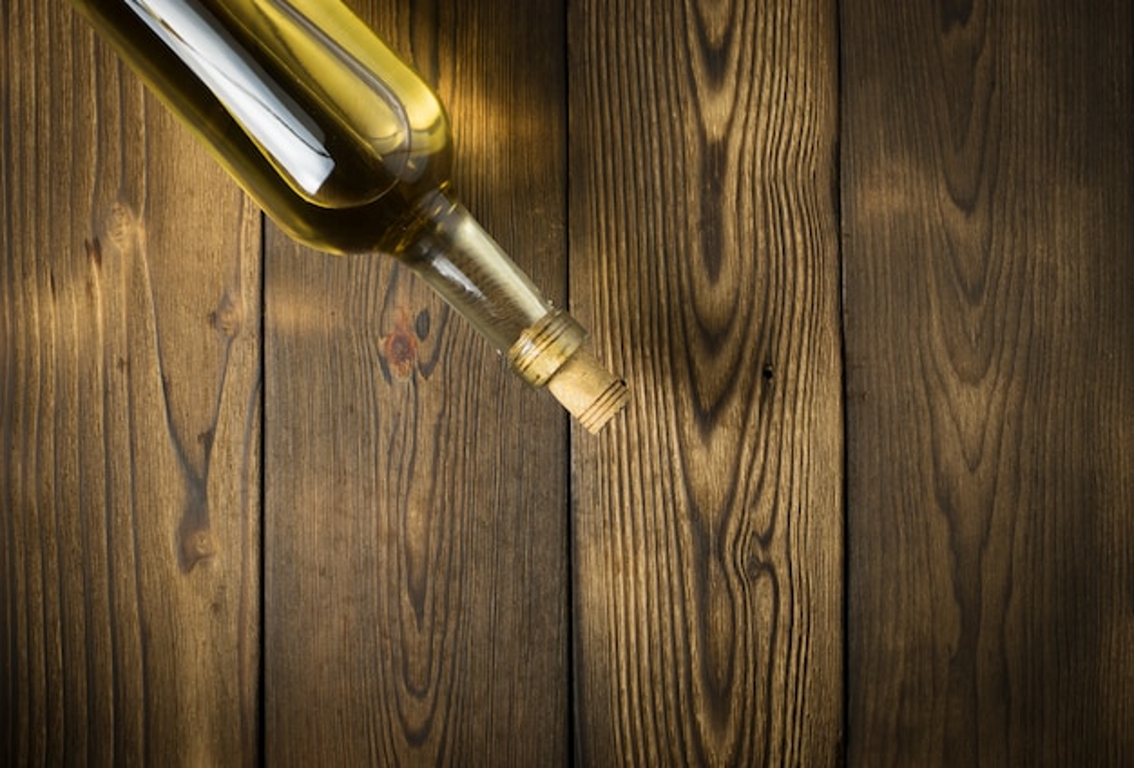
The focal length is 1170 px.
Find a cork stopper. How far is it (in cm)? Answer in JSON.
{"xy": [567, 370], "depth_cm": 42.3}
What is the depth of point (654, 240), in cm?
48.6
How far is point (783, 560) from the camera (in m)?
0.484
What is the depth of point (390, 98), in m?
0.399
